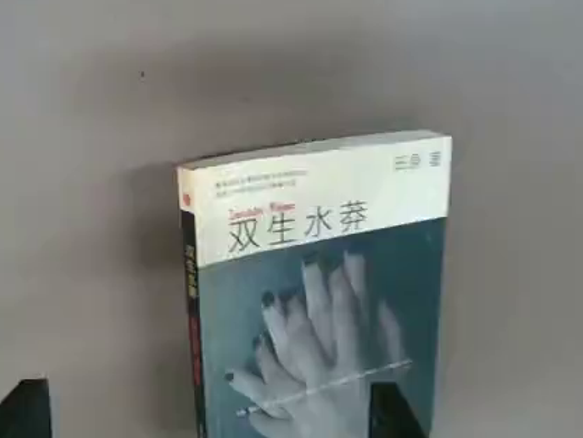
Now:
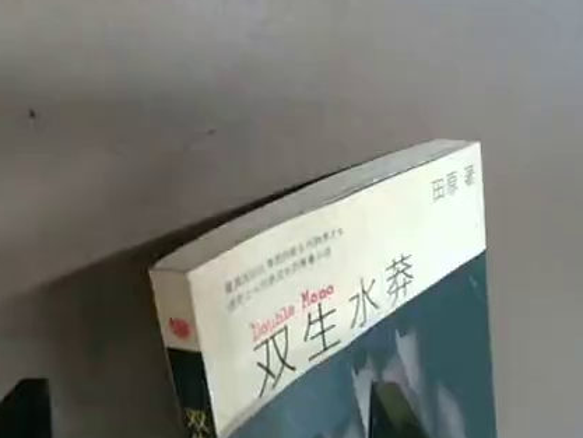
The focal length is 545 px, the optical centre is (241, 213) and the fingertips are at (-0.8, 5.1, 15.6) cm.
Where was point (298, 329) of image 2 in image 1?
[264, 223]
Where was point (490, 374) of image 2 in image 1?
[436, 311]
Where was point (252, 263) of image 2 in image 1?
[236, 176]
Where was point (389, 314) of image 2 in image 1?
[340, 236]
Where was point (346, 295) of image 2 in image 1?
[304, 213]
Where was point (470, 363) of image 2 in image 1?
[416, 295]
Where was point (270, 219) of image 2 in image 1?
[257, 154]
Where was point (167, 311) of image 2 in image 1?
[182, 188]
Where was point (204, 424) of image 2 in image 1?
[192, 254]
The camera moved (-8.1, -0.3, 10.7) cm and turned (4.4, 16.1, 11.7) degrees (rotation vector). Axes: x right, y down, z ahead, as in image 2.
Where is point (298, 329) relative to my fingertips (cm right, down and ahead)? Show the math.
Match in image 1: (264, 223)
Lens distortion: small
Corrected for the turn = (264, 223) rotated by (-4.4, -16.1, -11.7) degrees = (115, 277)
Disparity in x = 115 - 298 = -183 px
Pixels from centre = 115 - 241 = -126 px
Depth = (focal length · move right - pixels from centre · move ahead) / disparity = (545 · (-8.1) - (-126) · 10.7) / (-183) = (-4414.5 - (-1348.2)) / (-183) = -3066.3 / (-183) = 16.8 cm
Right of the camera = (x - centre x) · depth / focal length = (298 - 241) · 16.8 / 545 = 1.8 cm
Down from the camera = (y - centre y) · depth / focal length = (329 - 213) · 16.8 / 545 = 3.6 cm
From the fingertips = (right, down, depth) - fingertips = (1.8, 3.6, 16.8) - (-0.8, 5.1, 15.6) = (2.6, -1.5, 1.2) cm
Would the fingertips close on that exact spot? maybe
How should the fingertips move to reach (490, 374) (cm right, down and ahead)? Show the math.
Match in image 1: (436, 311)
Lens distortion: small
Corrected for the turn = (436, 311) rotated by (-4.4, -16.1, -11.7) degrees = (296, 323)
Disparity in x = 296 - 490 = -194 px
Pixels from centre = 296 - 241 = 55 px
Depth = (focal length · move right - pixels from centre · move ahead) / disparity = (545 · (-8.1) - 55 · 10.7) / (-194) = (-4414.5 - 588.5) / (-194) = -5003 / (-194) = 25.8 cm
Right of the camera = (x - centre x) · depth / focal length = (490 - 241) · 25.8 / 545 = 11.8 cm
Down from the camera = (y - centre y) · depth / focal length = (374 - 213) · 25.8 / 545 = 7.6 cm
From the fingertips = (right, down, depth) - fingertips = (11.8, 7.6, 25.8) - (-0.8, 5.1, 15.6) = (12.6, 2.5, 10.2) cm
Would the fingertips close on that exact spot? no
